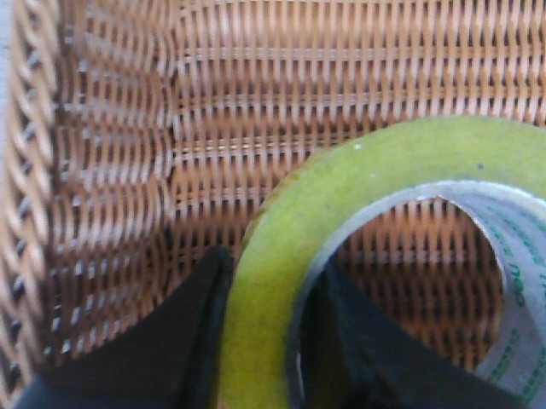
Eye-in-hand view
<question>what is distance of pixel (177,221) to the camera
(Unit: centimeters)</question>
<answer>~18.0 centimeters</answer>
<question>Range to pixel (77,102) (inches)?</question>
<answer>~5.5 inches</answer>
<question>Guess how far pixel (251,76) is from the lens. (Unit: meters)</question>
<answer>~0.187 meters</answer>
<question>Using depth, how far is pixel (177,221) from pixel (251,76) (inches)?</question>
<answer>~2.8 inches</answer>
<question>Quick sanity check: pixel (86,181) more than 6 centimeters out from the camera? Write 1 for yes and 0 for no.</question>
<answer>1</answer>
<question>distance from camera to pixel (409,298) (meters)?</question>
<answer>~0.174 meters</answer>
